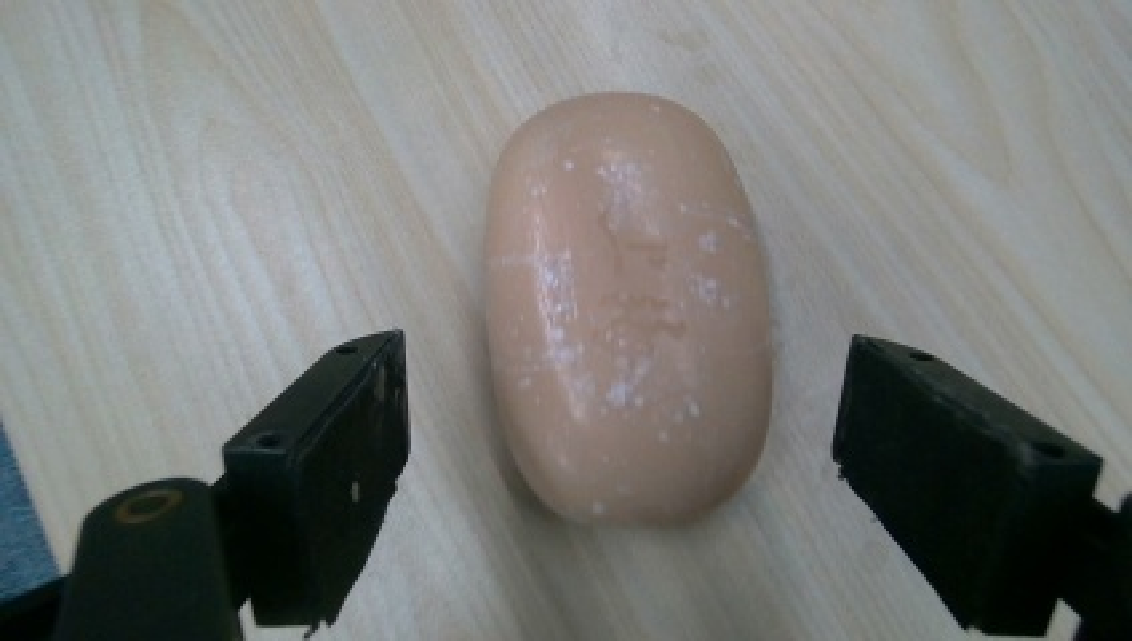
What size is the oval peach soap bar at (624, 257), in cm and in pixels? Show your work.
Physical size ≈ 8.8 cm
Edge pixels: (618, 93), (635, 520)
Apparent size = √((635 - 618)² + (520 - 93)²) = 427 px
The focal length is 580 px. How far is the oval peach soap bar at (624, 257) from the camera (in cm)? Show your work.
Depth = focal length · physical size / apparent size = 580 · 8.8 / 427 = 12.0 cm
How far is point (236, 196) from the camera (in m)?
0.141
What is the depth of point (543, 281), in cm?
11.2
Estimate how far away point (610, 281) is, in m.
0.111
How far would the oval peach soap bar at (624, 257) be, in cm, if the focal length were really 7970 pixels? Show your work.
Depth = focal length · physical size / apparent size = 7970 · 8.8 / 427 = 164.3 cm
